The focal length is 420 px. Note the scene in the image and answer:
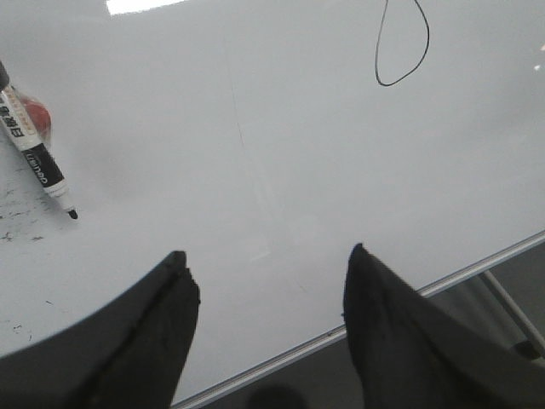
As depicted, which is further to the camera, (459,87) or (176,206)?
(459,87)

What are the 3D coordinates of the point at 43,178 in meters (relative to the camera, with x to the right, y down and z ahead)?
(-0.153, -0.005, 0.281)

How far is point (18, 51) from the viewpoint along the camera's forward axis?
10.71 inches

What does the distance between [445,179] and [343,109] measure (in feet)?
0.51

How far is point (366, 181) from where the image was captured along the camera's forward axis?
416 millimetres

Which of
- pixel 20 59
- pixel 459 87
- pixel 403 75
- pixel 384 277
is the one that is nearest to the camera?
pixel 384 277

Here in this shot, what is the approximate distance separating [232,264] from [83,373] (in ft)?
1.08

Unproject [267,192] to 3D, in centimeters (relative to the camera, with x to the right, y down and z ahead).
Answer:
(-0.5, 0.6, 37.9)

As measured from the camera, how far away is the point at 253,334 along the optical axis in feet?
1.40

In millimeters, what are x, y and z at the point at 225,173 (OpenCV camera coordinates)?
(-41, -10, 357)

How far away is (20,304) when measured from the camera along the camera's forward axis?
32.8cm

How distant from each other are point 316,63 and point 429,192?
19.7 cm

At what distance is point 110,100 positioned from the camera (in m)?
0.30

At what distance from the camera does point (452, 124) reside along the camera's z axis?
0.43 metres

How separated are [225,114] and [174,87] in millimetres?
46

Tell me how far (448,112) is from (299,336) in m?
0.28

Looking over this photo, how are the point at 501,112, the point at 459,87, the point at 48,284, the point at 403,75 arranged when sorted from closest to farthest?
the point at 48,284, the point at 403,75, the point at 459,87, the point at 501,112

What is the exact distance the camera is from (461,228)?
487 millimetres

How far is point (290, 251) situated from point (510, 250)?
1.003ft

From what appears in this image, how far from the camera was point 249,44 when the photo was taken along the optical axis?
327 millimetres

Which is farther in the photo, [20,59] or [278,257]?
[278,257]

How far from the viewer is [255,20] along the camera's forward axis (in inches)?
12.68

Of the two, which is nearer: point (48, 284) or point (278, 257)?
point (48, 284)
